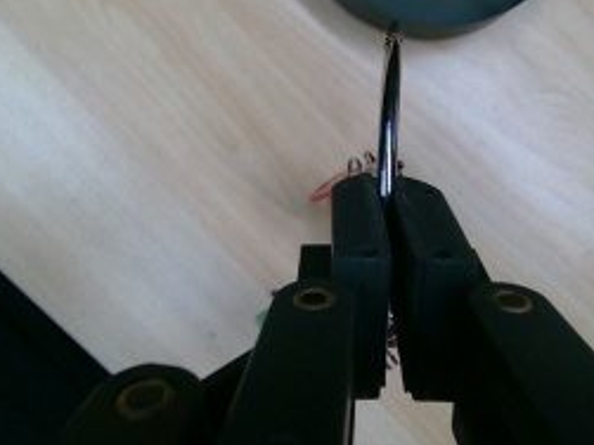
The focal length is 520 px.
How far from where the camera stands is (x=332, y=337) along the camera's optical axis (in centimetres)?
6.7

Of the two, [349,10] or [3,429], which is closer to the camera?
[349,10]

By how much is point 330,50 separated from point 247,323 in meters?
0.159

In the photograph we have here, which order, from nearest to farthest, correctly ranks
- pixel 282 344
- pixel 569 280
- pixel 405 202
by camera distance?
1. pixel 282 344
2. pixel 405 202
3. pixel 569 280

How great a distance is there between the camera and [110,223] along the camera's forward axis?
28.8cm

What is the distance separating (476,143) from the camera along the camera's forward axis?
0.950 feet

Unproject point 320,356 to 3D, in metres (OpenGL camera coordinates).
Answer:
(0.003, -0.016, -0.063)

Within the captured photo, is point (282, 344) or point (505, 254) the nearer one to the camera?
point (282, 344)

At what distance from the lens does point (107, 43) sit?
0.278 m

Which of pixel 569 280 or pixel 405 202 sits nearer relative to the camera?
pixel 405 202

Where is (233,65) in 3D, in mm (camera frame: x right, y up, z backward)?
(-34, 86, -281)

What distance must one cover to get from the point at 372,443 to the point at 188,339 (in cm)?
12.4

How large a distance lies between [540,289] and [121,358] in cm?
24.5

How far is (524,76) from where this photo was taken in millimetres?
286

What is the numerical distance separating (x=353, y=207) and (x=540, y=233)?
9.38 inches

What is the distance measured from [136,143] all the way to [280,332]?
0.239 m

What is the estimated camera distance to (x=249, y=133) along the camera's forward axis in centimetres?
28.5

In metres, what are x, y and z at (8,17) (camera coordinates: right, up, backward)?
(-0.150, 0.107, -0.276)

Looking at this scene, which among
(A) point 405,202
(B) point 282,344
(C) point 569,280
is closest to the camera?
(B) point 282,344

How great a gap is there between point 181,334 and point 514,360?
257 mm

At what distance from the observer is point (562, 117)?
0.289m

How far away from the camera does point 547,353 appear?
2.38 inches

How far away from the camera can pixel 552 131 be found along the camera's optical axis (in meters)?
0.290
